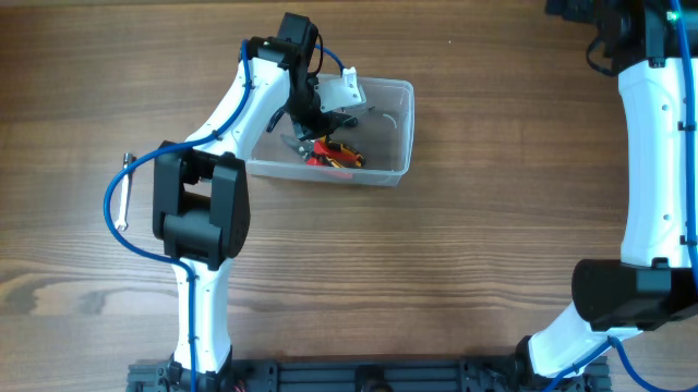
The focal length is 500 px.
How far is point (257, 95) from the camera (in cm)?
59.5
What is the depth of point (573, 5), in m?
0.60
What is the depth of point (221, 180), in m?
0.51
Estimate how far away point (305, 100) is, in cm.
77.1
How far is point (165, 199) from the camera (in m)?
0.53
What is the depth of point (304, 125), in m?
0.82
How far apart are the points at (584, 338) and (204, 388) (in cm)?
48.5
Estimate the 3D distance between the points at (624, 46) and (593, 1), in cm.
12.4
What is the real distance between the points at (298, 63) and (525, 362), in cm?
52.2
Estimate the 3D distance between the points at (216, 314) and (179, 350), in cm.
8.2
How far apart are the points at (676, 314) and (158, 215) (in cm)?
52.4
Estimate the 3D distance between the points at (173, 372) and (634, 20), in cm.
67.0
